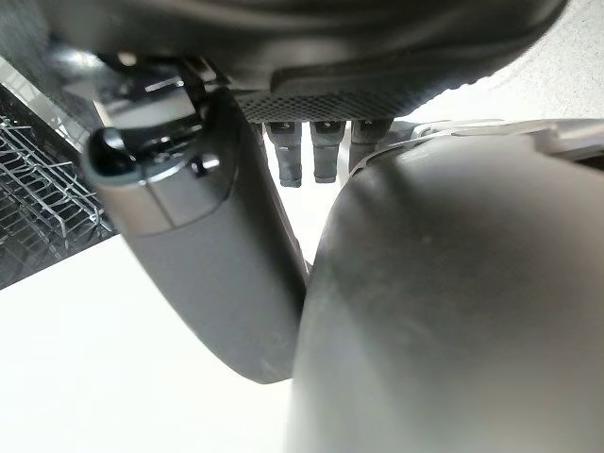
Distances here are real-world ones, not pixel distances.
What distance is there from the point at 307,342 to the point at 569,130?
6.30 inches

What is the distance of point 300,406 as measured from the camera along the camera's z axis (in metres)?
0.080

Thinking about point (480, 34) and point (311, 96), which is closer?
point (480, 34)

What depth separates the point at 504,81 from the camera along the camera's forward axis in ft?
2.110

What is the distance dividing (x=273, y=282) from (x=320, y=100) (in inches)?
2.00

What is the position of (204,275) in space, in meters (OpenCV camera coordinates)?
(-0.026, 0.010, 0.075)

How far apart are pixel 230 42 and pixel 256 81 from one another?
1.3 cm

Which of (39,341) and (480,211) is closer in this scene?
(480,211)

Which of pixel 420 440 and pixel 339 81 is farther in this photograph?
pixel 420 440

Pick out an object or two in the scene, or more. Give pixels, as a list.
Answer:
- dishwasher rack (38, 190)

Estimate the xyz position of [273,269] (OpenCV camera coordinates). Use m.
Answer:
(-0.008, 0.009, 0.077)

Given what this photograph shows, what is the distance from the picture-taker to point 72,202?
0.602 metres

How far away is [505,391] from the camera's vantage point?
6.3 cm

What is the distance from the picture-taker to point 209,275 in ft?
0.245

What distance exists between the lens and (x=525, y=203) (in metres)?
0.066

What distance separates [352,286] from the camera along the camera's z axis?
0.223 ft

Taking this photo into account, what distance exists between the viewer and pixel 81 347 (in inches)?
12.56

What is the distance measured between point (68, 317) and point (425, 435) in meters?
0.400
